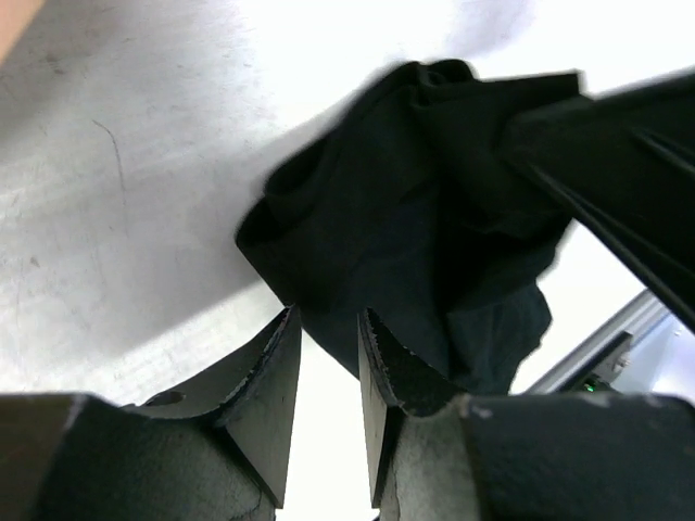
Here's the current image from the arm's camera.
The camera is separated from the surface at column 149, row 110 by 12.1 cm.
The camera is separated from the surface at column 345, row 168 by 15.4 cm.
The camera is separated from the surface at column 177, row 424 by 4.3 cm.
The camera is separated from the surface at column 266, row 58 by 13.4 cm.
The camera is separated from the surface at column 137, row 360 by 15.0 cm.
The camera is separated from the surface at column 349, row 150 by 15.5 cm.
